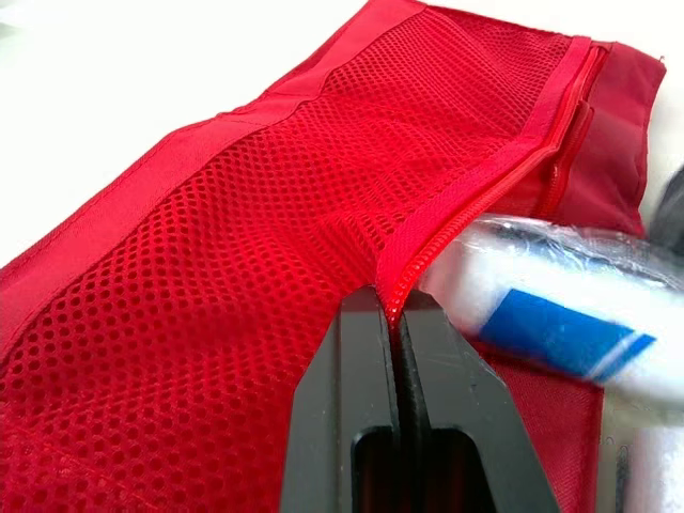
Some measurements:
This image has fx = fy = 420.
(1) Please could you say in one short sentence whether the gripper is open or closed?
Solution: The gripper is closed, with its tips pinching the edge of the red fabric.
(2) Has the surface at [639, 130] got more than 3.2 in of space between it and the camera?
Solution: Yep
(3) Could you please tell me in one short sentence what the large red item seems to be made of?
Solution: It seems to be made of mesh fabric with smoother woven fabric along its edges.
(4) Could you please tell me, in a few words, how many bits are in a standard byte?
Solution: Eight bits.
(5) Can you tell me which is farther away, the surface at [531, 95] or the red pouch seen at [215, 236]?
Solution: The surface at [531, 95]
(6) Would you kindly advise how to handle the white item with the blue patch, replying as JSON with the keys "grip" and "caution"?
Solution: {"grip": "Hold it gently around its middle", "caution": "Avoid squeezing hard or tearing the clear plastic around it"}
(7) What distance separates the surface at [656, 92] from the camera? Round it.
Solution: 8 in
